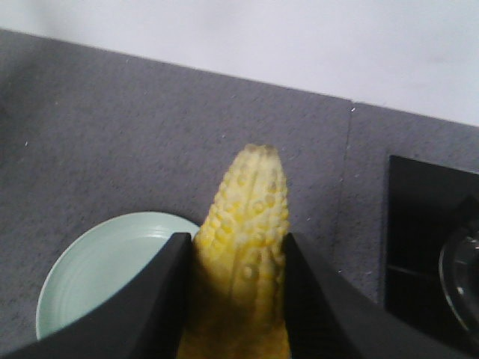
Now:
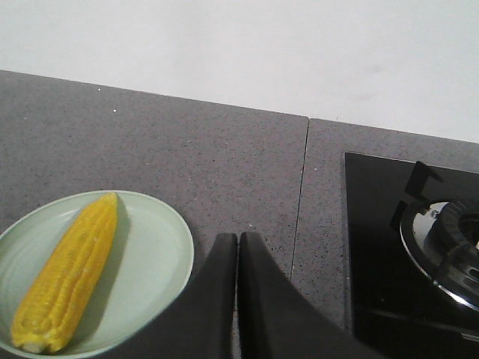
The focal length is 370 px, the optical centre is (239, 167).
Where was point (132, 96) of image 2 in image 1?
[162, 71]
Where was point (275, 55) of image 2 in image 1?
[321, 36]
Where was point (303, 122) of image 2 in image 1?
[346, 108]
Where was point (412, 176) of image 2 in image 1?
[461, 203]
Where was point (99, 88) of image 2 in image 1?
[127, 59]
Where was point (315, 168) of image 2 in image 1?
[356, 174]
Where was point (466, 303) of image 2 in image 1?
out of view
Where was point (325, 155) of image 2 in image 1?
[367, 157]
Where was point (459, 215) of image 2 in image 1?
out of view
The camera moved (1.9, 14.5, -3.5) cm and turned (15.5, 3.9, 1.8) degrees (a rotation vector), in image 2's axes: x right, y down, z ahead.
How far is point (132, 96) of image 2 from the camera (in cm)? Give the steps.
In image 1: (162, 71)
Lens distortion: small
Corrected for the turn = (162, 71) rotated by (-15.5, -3.9, -1.8) degrees = (137, 175)
Shift in y = 175 - 96 = 79 px
Pixels from centre = 175 - 167 = 8 px
Depth = (focal length × move down - pixels from centre × move ahead) / shift = (370 × 14.5 - 8 × (-3.5)) / 79 = (5365 - (-28)) / 79 = 5393 / 79 = 68.3 cm
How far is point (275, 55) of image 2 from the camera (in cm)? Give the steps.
In image 1: (321, 36)
Lens distortion: small
Corrected for the turn = (321, 36) rotated by (-15.5, -3.9, -1.8) degrees = (289, 140)
Shift in y = 140 - 55 = 85 px
Pixels from centre = 140 - 167 = -27 px
Depth = (focal length × move down - pixels from centre × move ahead) / shift = (370 × 14.5 - (-27) × (-3.5)) / 85 = (5365 - 94.5) / 85 = 5270.5 / 85 = 62.0 cm
